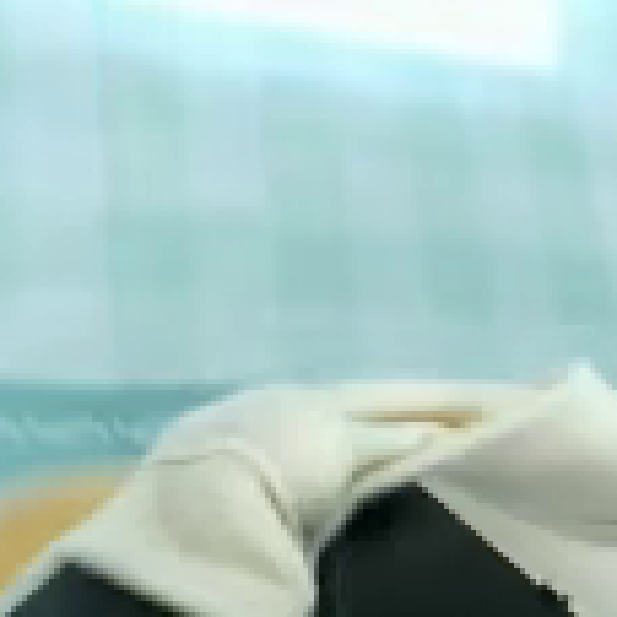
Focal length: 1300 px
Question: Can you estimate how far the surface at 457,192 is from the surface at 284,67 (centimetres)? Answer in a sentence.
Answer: The distance from the surface at 284,67 to the surface at 457,192 is 10.3 cm.

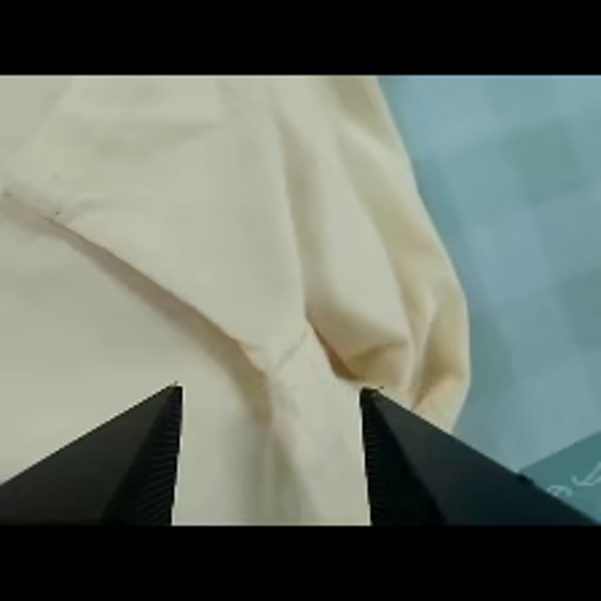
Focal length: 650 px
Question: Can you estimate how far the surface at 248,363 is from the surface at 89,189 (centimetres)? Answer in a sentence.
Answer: The distance from the surface at 89,189 to the surface at 248,363 is 9.9 cm.

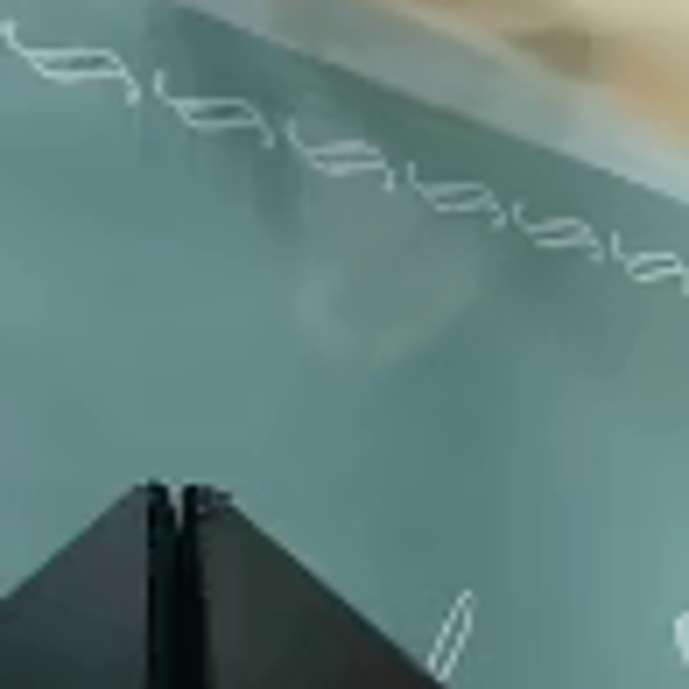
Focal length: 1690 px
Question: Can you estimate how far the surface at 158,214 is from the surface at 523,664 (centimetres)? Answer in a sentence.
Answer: The distance from the surface at 523,664 to the surface at 158,214 is 14.5 cm.

